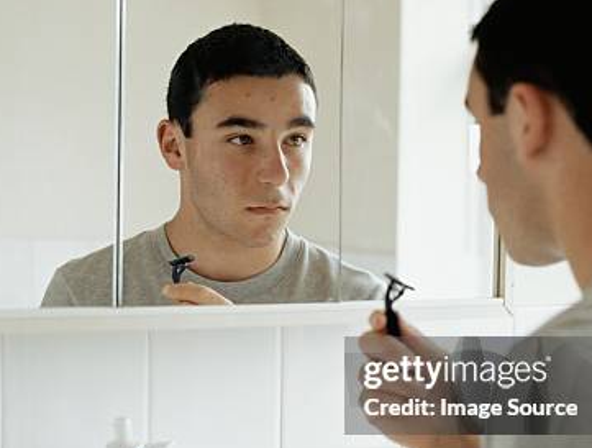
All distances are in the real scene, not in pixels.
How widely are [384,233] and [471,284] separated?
14 centimetres

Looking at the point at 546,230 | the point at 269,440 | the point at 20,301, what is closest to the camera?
the point at 546,230

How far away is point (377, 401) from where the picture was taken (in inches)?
46.1

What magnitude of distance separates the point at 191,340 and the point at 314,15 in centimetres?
38

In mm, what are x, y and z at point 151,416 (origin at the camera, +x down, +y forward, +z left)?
(213, 1397, 160)

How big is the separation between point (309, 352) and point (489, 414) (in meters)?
0.30

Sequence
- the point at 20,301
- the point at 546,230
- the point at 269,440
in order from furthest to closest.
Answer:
the point at 269,440 > the point at 20,301 > the point at 546,230

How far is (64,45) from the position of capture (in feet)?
4.05

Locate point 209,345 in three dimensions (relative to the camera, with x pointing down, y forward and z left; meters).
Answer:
(0.14, 1.43, 0.10)

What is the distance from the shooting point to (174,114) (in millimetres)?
1291

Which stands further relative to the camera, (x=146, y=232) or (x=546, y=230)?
(x=146, y=232)

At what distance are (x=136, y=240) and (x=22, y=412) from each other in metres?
0.23

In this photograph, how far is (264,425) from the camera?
1470 millimetres

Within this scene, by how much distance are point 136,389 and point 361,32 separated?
0.46 m

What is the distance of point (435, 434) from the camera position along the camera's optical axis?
1.14m

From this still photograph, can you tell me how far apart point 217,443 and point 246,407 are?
5 centimetres

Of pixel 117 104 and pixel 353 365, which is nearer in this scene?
pixel 117 104

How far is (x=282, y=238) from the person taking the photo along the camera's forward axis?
4.46ft

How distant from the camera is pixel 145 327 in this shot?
4.10 feet

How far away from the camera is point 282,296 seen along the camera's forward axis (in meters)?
1.36

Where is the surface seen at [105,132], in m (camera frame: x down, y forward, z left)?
(-0.09, 1.25, 0.19)

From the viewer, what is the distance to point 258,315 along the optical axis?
4.36 ft

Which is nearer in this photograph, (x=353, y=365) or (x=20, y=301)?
(x=20, y=301)
